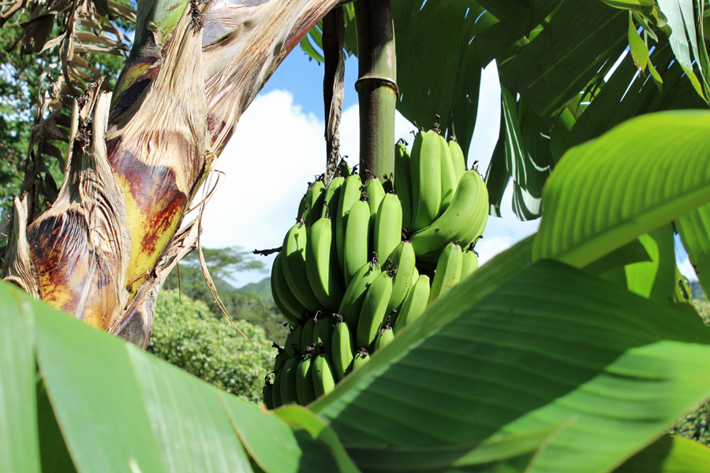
Operator: Please give distance of the banana bunch at (x=370, y=262) from the green banana at (x=425, y=179). Tell me briefly.
Robot: Somewhere around 18.7 centimetres.
Operator: Work out how far the green banana at (x=425, y=179) is from the camera's viewpoint. Tell me briefly.
Robot: Maybe 116.3 centimetres.
Operator: the depth at the banana bunch at (x=370, y=262)? Tell me briefly.
Robot: About 107.4 centimetres.
Operator: Which of the point at (x=196, y=157) or the point at (x=617, y=324) is the shorter distance from the camera? Tell me briefly.
Robot: The point at (x=617, y=324).
Operator: At what distance from the camera does the point at (x=554, y=199) appear? Tell me briefly.
Robot: I'd say 58.1 centimetres.
Operator: how far away is the point at (x=436, y=356) from the camera in this shot
Tell me briefly.
Robot: The depth is 58.1 centimetres.
Operator: How far do you reckon the point at (x=196, y=157) is from the point at (x=436, y=356)? Tell me briefly.
Robot: Approximately 45.9 centimetres.
